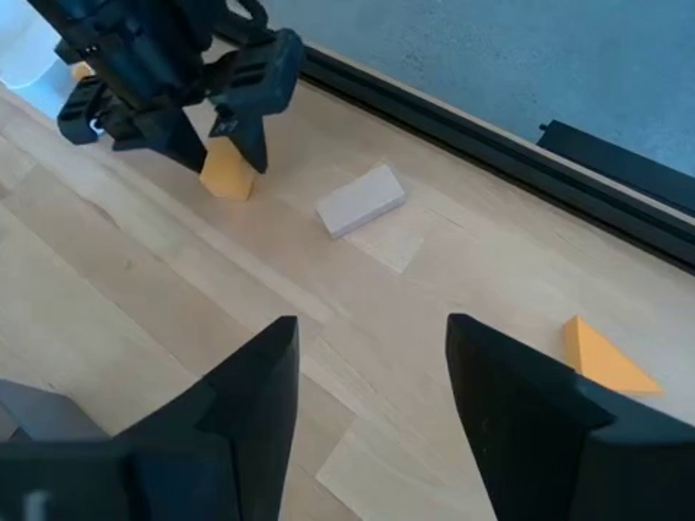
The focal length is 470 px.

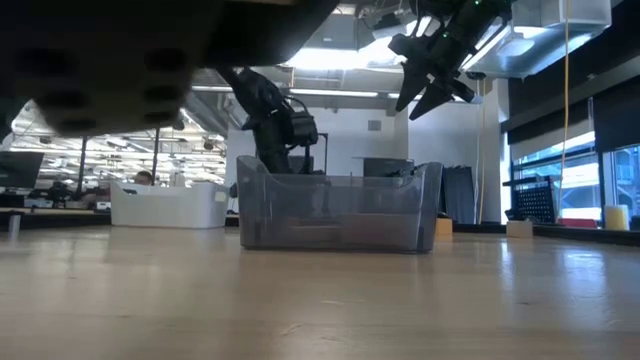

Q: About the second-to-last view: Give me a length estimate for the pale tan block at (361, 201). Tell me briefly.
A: Probably 6.3 cm.
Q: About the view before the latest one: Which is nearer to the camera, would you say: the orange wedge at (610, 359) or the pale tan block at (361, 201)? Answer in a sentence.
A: It's the orange wedge.
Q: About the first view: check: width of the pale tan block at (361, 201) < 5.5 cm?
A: yes
